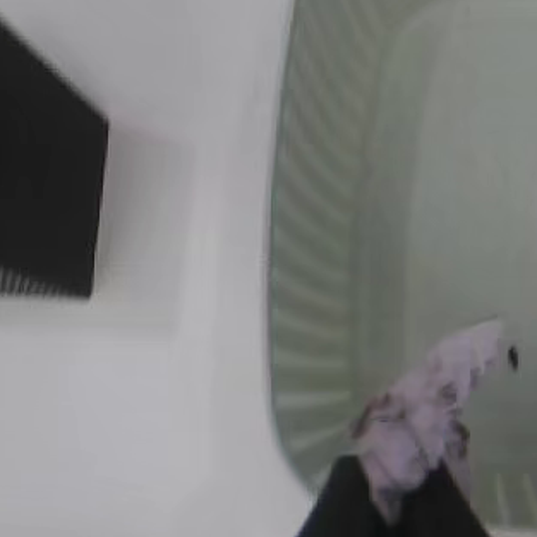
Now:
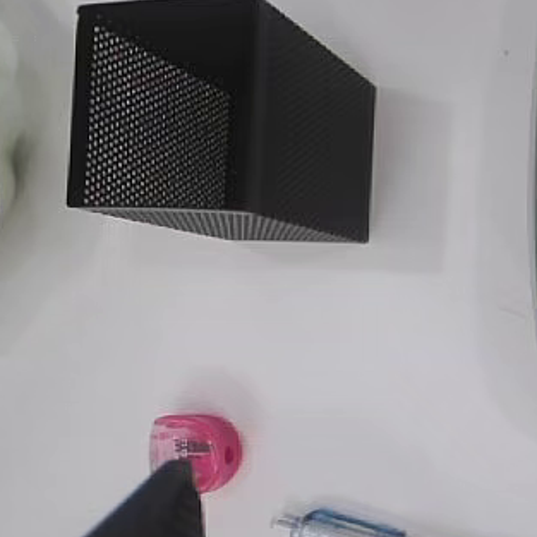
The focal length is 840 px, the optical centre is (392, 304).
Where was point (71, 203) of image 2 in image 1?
out of view
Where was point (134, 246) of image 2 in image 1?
out of view
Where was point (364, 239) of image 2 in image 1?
[86, 293]
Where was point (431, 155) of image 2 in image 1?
[167, 202]
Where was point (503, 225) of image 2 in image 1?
[245, 282]
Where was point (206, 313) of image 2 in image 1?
out of view
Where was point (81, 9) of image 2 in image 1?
out of view
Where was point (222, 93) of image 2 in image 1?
out of view
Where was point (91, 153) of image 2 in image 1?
out of view
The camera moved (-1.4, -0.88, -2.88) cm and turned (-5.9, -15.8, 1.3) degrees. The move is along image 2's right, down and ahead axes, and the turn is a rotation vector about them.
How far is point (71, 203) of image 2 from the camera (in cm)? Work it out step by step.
Match in image 1: out of view, so can't triangulate
Depth by eye ≈ 29.8 cm
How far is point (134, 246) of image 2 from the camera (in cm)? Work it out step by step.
Match in image 1: out of view, so can't triangulate
Depth by eye ≈ 41.9 cm
